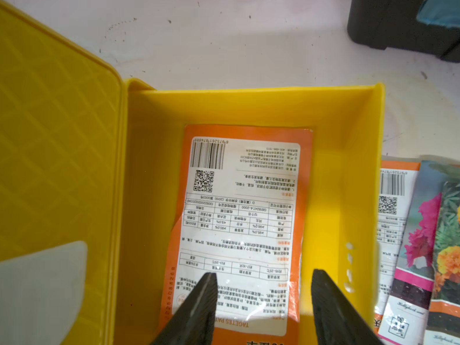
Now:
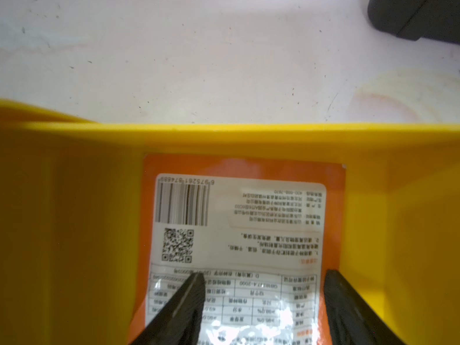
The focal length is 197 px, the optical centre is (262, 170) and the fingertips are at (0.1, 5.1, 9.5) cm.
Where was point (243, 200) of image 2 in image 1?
[245, 153]
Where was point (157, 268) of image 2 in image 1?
[190, 195]
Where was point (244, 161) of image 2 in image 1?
[248, 128]
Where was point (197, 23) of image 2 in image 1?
[221, 42]
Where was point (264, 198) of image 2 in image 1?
[259, 152]
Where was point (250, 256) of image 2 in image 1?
[249, 189]
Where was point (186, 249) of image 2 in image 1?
[209, 183]
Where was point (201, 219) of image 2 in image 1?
[219, 165]
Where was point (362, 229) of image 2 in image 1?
[326, 175]
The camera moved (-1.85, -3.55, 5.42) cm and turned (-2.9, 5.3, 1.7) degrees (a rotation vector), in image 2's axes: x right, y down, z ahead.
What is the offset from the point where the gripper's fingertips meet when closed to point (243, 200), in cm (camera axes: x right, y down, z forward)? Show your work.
In image 1: (245, 153)
Lens distortion: small
With the camera's turn undone = (245, 153) rotated by (2.9, -5.3, -1.7) degrees = (226, 143)
Shift in y = 143 - 200 = -57 px
Pixels from centre = 143 - 170 = -27 px
Depth = (focal length * move down - pixels from centre * move ahead) / shift = (197 * (-3.55) - (-27) * 5.42) / (-57) = (-699.35 - (-146.34)) / (-57) = -553.01 / (-57) = 9.7 cm
Right of the camera = (x - centre x) * depth / focal length = (243 - 262) * 9.7 / 197 = -0.9 cm
Down from the camera = (y - centre y) * depth / focal length = (200 - 170) * 9.7 / 197 = 1.5 cm
Offset = (right, down, depth) - fingertips = (-0.9, 1.5, 9.7) - (0.1, 5.1, 9.5) = (-1.0, -3.6, 0.2) cm
Is that point where the fingertips would close? no
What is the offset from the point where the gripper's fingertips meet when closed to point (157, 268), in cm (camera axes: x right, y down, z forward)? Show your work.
In image 1: (190, 195)
Lens distortion: small
With the camera's turn undone = (190, 195) rotated by (2.9, -5.3, -1.7) degrees = (170, 188)
Shift in y = 188 - 268 = -80 px
Pixels from centre = 188 - 170 = 18 px
Depth = (focal length * move down - pixels from centre * move ahead) / shift = (197 * (-3.55) - 18 * 5.42) / (-80) = (-699.35 - 97.56) / (-80) = -796.91 / (-80) = 10.0 cm
Right of the camera ≈ -5.3 cm
Down from the camera ≈ 4.6 cm
Offset = (right, down, depth) - fingertips = (-5.3, 4.6, 10.0) - (0.1, 5.1, 9.5) = (-5.4, -0.5, 0.5) cm
Is that point where the fingertips would close? no
